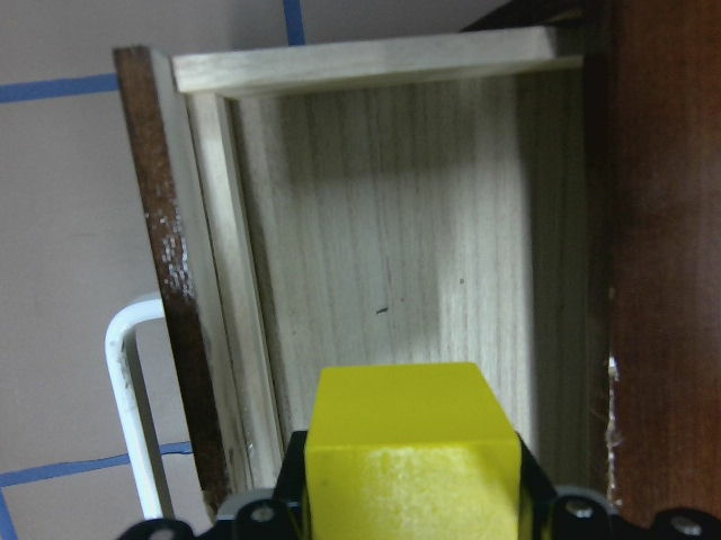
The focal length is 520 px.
What is the distance between the camera and pixel x=479, y=408 in m? Return JSON.
Answer: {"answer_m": 0.136}
Range to pixel x=613, y=43 in m? Return JSON.
Answer: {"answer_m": 0.131}
Pixel x=143, y=245 and pixel x=469, y=57: distance in m? Return JSON.
Answer: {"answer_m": 0.239}
Which one is closer to the lens, pixel x=469, y=57 or pixel x=143, y=245, in this image? Return JSON.
Answer: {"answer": "pixel x=469, y=57"}
